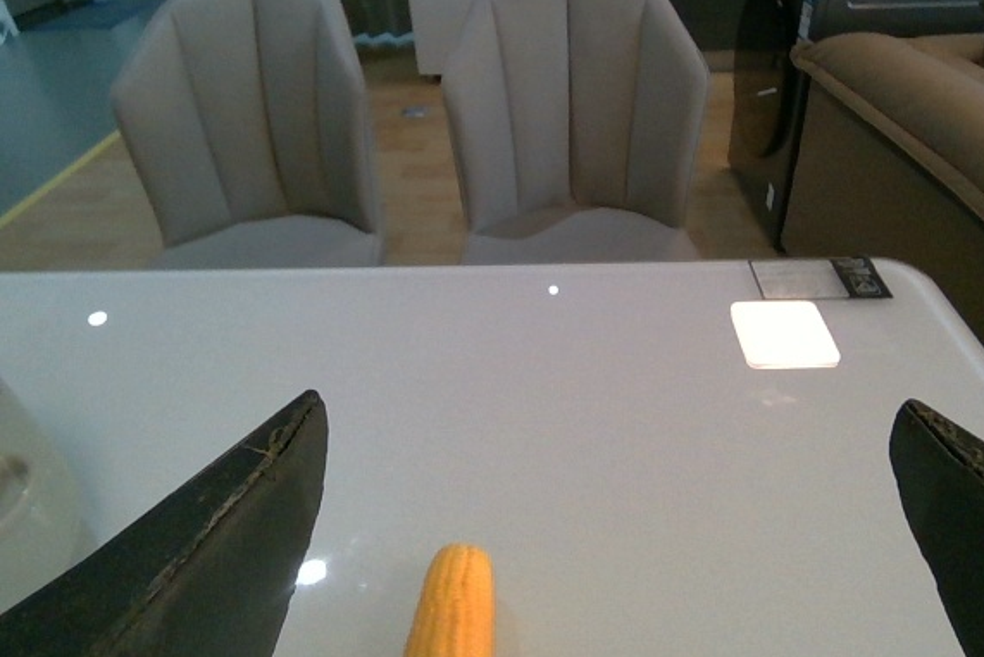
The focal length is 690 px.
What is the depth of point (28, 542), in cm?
39.3
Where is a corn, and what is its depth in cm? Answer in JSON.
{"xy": [450, 638], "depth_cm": 35.8}
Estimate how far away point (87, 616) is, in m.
0.060
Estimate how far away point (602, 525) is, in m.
0.487
